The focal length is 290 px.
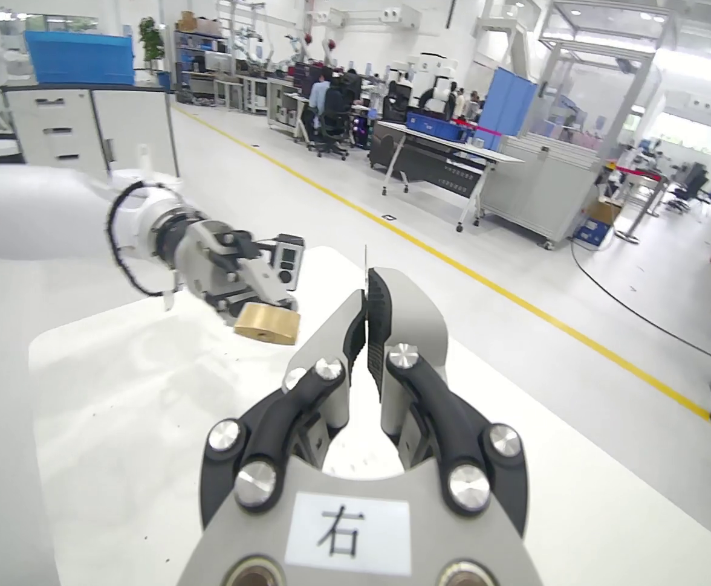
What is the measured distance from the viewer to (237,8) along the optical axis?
16.846 feet

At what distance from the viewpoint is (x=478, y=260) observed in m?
2.447

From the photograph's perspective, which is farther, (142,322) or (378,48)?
(378,48)

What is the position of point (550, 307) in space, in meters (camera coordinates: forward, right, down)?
(2.037, 1.405, 0.099)

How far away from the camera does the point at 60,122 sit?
1310 millimetres

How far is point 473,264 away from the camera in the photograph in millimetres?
2387

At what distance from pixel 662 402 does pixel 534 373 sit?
0.713 metres

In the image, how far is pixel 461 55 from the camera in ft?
17.158

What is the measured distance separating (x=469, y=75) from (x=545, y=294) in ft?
16.853

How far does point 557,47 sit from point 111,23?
669.6 cm

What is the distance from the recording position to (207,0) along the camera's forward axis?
485.0 cm

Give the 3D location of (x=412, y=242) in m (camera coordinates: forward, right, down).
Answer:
(2.546, 0.515, -0.451)

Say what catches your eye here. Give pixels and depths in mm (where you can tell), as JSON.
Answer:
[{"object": "lock", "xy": [266, 325], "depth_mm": 206}, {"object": "white desk", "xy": [575, 499], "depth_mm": 345}, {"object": "key", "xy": [366, 263]}]

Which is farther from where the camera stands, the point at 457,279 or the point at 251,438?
the point at 457,279

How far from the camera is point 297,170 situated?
11.996 feet

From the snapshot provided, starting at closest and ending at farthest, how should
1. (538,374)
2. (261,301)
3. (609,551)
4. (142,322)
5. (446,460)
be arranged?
(446,460), (261,301), (609,551), (142,322), (538,374)

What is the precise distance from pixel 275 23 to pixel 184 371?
7.709 m

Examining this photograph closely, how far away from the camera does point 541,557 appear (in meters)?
0.294
